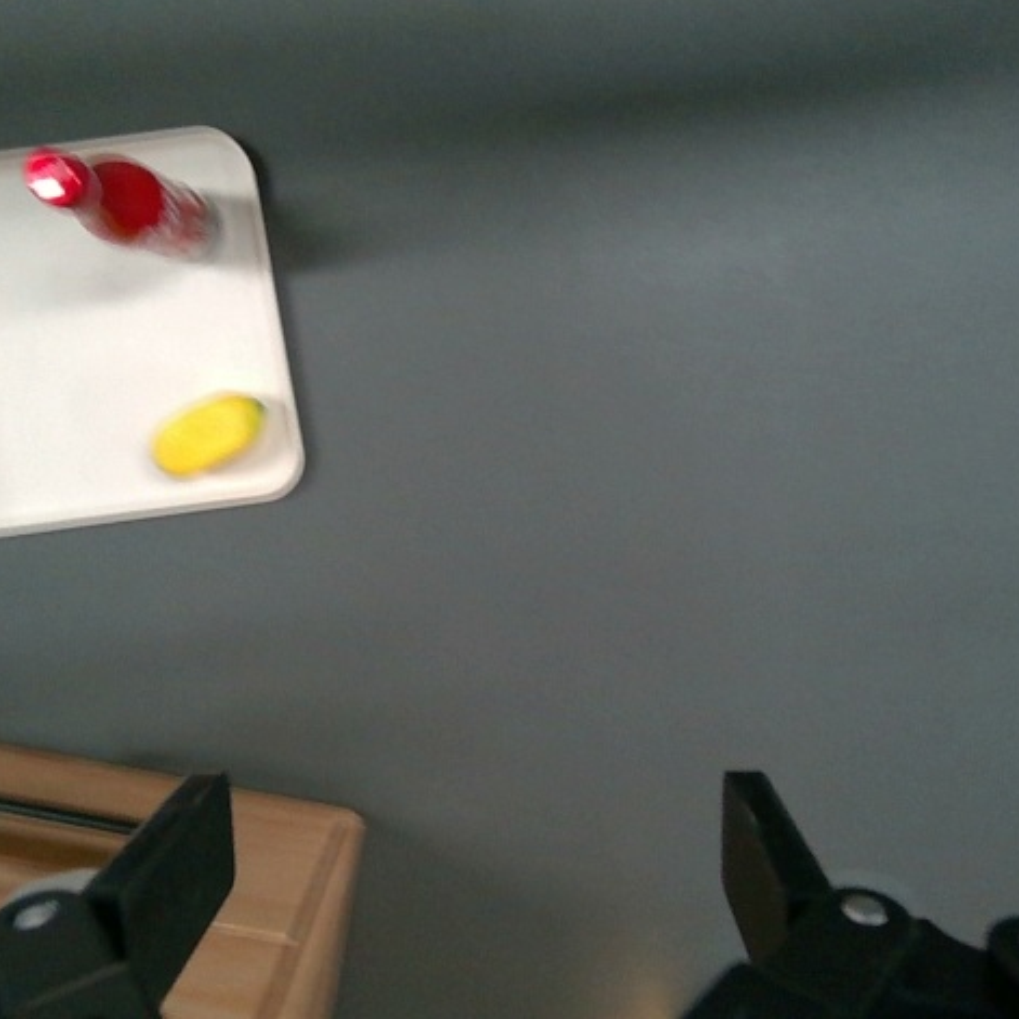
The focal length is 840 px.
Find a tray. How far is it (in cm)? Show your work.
Pixel: (35, 325)
Endpoints: (16, 151), (66, 528)
Span in pixels = sqrt((66 - 16)^2 + (528 - 151)^2) = 380 px
Actual span: about 27.2 cm
Depth = focal length * actual span / span in pixels = 840 * 27.2 / 380 = 60.1 cm
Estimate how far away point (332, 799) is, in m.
0.677
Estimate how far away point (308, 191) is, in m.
0.595
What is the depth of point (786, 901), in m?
0.101
